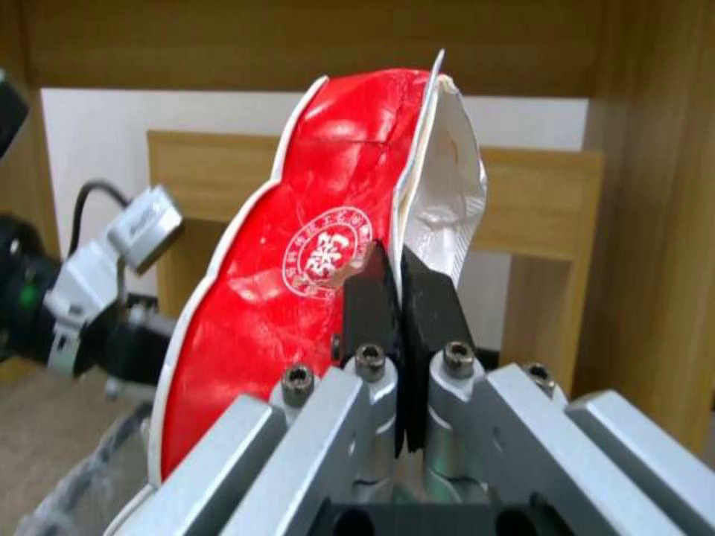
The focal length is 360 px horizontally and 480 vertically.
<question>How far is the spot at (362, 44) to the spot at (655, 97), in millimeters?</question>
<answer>Around 474 millimetres.</answer>
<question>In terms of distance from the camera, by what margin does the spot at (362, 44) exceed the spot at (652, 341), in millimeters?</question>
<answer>By about 276 millimetres.</answer>
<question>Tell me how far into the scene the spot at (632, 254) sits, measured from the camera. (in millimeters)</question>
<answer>Depth: 486 millimetres.</answer>
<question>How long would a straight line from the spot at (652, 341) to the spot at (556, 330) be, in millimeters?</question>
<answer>Approximately 102 millimetres.</answer>
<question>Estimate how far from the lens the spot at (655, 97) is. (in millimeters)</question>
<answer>458 millimetres from the camera.</answer>
